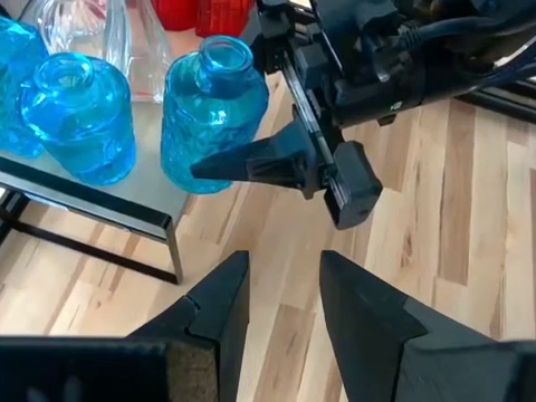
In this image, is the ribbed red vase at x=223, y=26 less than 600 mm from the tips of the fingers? yes
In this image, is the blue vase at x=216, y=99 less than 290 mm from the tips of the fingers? yes
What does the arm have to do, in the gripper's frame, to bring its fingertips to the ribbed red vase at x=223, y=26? left: 44 mm, then up: 99 mm, then forward: 296 mm
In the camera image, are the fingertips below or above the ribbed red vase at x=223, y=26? below
